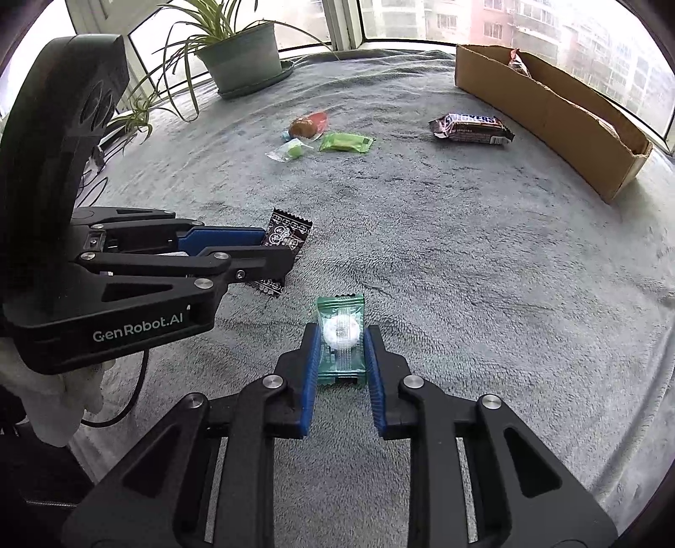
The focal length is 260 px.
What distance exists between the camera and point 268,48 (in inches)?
11.89

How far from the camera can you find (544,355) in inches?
4.02

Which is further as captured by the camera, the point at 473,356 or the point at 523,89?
the point at 523,89

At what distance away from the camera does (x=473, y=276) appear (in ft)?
0.440

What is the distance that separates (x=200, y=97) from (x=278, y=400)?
0.615 m

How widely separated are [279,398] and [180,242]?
0.103m

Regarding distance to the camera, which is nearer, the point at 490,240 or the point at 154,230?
the point at 154,230

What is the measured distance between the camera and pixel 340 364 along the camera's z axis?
116mm

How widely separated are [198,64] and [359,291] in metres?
0.780

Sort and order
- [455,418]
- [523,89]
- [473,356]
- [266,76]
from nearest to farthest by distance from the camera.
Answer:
[455,418], [473,356], [523,89], [266,76]

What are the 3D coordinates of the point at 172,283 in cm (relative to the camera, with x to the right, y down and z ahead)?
(-5.8, 0.6, 7.7)

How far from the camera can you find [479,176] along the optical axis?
0.565 ft

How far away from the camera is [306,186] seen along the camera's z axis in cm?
19.1

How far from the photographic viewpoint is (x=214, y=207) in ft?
0.657

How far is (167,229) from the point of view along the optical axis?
12.3 centimetres

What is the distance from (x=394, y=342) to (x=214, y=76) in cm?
47.7

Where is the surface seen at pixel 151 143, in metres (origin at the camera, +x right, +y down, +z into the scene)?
(-0.351, -0.230, 0.352)

